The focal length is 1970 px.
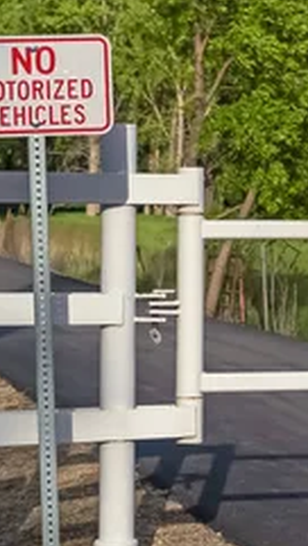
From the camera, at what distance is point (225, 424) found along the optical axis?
14.5 m

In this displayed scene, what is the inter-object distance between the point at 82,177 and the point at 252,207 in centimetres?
2279

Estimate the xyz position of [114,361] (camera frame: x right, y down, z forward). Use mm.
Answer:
(-159, 356, 7993)

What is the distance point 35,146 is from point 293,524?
10.8 ft

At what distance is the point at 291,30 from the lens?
27107 mm

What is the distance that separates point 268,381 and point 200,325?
0.37 metres

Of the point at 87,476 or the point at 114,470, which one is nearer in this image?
the point at 114,470

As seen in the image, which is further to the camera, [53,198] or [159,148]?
[159,148]

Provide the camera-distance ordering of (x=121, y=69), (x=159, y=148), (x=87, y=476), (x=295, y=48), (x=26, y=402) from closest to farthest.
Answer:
(x=87, y=476) < (x=26, y=402) < (x=295, y=48) < (x=121, y=69) < (x=159, y=148)

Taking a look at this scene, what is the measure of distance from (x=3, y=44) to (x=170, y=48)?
28.4 metres

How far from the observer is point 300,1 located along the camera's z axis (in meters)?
27.2

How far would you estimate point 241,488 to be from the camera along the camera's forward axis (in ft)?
37.4

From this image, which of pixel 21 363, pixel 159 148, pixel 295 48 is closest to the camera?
pixel 21 363

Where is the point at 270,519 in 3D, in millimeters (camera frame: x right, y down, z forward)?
(601, 1270, 10196)

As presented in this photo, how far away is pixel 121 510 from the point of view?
26.8 feet

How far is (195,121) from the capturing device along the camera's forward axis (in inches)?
1273

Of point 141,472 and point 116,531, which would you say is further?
point 141,472

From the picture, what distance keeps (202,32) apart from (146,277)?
744 centimetres

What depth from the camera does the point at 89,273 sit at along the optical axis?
38403 millimetres

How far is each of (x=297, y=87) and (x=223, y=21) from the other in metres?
4.25

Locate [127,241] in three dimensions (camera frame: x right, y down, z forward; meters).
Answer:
(-0.11, -0.13, 7.97)

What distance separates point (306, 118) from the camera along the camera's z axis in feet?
89.9

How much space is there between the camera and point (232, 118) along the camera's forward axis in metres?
28.0
